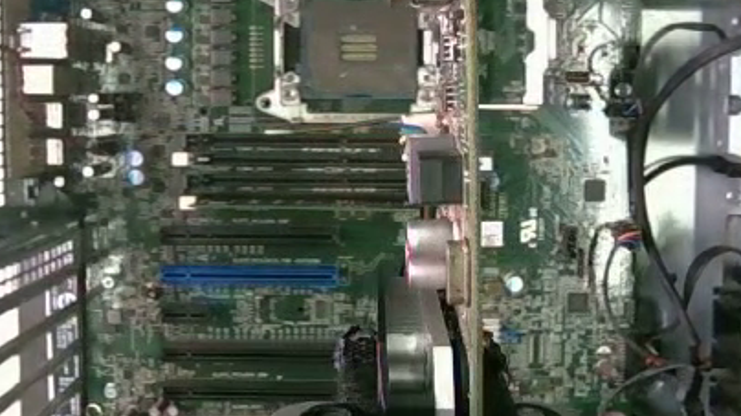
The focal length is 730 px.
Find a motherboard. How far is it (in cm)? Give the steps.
Location: (254, 116)
Endpoints: (71, 166), (629, 121)
Size in the image = sqrt((629 - 71)^2 + (166 - 121)^2) = 560 px
Physical size ≈ 28.6 cm
Depth = focal length * physical size / size in the image = 730 * 28.6 / 560 = 37.3 cm
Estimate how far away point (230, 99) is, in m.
0.36
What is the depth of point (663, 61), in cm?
36.9
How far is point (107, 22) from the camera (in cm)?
36.7
